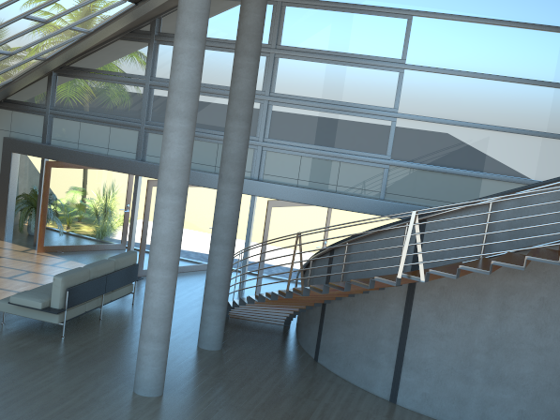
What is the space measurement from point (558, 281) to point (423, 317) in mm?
1776

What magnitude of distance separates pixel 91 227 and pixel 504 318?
10580mm

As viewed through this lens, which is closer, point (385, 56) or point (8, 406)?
point (8, 406)

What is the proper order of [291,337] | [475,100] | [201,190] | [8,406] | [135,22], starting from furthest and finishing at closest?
[201,190], [135,22], [475,100], [291,337], [8,406]

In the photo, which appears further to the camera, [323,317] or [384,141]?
[384,141]

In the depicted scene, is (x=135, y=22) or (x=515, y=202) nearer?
(x=515, y=202)

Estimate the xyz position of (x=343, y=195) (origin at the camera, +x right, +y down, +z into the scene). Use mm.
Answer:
(1185, -270, 15578)

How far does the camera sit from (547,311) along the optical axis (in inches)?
403

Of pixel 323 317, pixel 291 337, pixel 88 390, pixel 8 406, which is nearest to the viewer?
pixel 8 406

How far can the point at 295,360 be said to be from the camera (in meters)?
12.6

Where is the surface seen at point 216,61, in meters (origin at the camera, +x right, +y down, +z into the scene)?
(-1.25, -2.90, 16.26)

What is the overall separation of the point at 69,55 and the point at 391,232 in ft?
27.8

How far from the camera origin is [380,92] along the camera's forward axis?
1555 centimetres

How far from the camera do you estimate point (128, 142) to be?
17019 millimetres

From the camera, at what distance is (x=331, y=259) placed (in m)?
12.5

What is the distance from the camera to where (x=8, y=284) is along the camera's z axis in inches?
574

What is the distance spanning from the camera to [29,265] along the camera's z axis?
1621 centimetres

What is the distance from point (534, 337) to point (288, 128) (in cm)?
712

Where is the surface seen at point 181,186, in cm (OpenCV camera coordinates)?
(-118, -29, 995)

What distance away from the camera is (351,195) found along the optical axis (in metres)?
15.6

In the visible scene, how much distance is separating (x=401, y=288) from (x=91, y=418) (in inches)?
174

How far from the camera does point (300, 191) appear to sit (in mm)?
15742

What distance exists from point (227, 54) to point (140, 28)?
1.98 metres
